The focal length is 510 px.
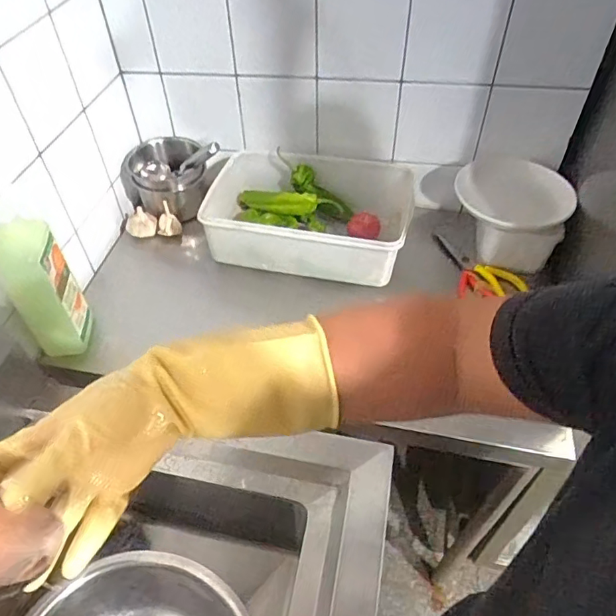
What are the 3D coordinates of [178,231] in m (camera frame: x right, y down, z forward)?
(-0.226, -0.131, 0.882)

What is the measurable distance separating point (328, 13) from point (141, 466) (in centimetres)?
56.3

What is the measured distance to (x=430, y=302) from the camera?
36.3 cm

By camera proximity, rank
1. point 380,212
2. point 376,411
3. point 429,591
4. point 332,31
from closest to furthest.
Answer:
point 376,411, point 332,31, point 380,212, point 429,591

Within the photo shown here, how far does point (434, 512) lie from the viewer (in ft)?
4.01

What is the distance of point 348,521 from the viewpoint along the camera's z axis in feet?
2.08

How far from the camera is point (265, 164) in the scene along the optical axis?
2.867ft

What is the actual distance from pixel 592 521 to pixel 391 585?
1051 millimetres

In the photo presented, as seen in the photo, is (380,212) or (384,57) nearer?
(384,57)

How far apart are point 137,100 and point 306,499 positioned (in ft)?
2.15

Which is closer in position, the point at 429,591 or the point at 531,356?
the point at 531,356

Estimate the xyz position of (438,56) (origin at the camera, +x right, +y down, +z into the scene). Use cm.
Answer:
(16.8, -32.4, 69.9)

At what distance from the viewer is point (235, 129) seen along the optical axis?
841 millimetres

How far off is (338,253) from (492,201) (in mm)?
254

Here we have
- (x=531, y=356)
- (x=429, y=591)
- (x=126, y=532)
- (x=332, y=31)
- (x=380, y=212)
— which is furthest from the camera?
(x=429, y=591)

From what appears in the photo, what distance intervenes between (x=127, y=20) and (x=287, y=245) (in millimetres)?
376

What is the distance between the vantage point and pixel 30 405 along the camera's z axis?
69.7cm

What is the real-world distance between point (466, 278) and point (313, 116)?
34.6 centimetres

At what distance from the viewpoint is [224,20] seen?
0.68 metres

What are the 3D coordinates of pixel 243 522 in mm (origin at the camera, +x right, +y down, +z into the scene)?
(-99, 328, 752)

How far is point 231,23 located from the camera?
2.245 feet

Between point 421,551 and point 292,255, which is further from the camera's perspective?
point 421,551

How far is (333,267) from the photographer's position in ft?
2.67
